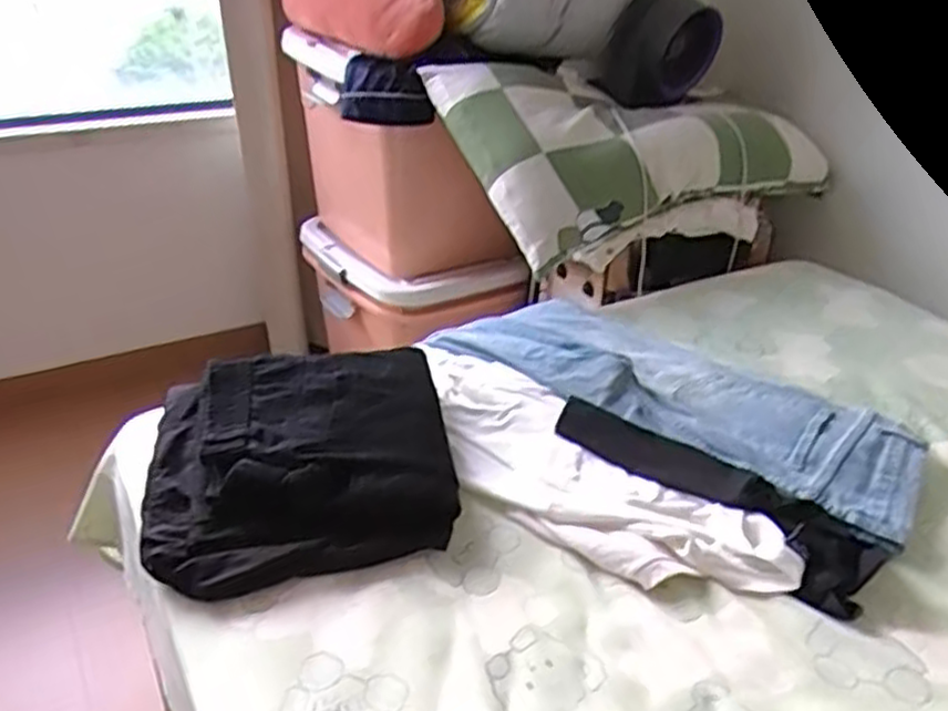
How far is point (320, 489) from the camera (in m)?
0.782
